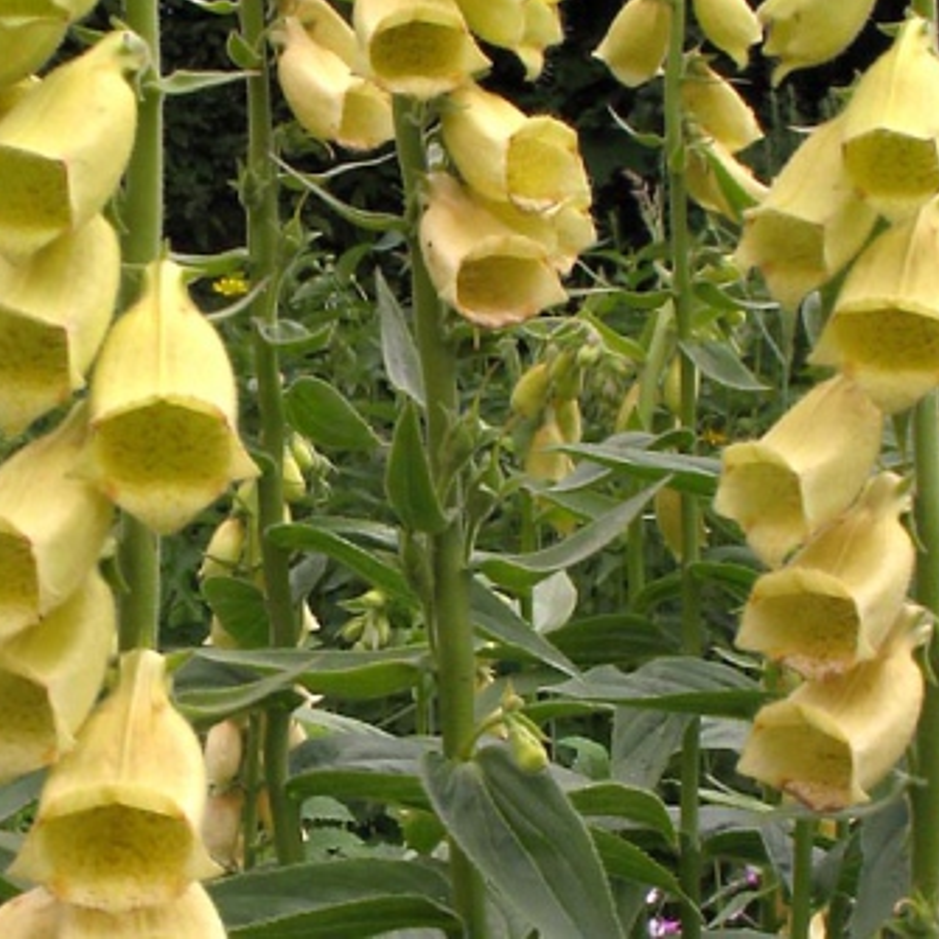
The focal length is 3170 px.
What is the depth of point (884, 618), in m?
0.563
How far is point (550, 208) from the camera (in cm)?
61.8
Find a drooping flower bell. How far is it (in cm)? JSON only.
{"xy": [163, 407], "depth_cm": 53.5}
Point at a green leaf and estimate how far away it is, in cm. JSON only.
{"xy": [413, 477], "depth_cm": 57.9}
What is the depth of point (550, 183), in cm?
62.3
